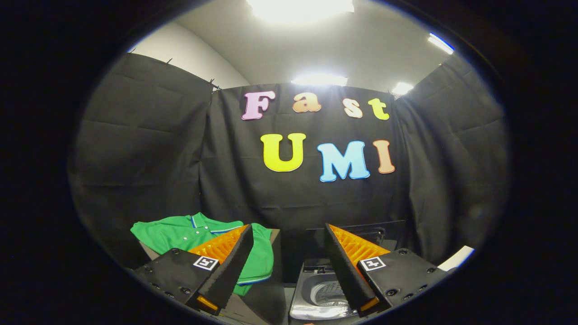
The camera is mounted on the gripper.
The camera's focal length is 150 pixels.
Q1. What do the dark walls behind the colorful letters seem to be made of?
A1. They seem to be made of black fabric.

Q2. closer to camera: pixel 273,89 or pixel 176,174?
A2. pixel 176,174

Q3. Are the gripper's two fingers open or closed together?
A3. The gripper's two fingers are open.

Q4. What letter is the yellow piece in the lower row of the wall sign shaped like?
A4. It is shaped like the letter U.

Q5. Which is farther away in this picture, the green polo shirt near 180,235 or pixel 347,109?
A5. pixel 347,109

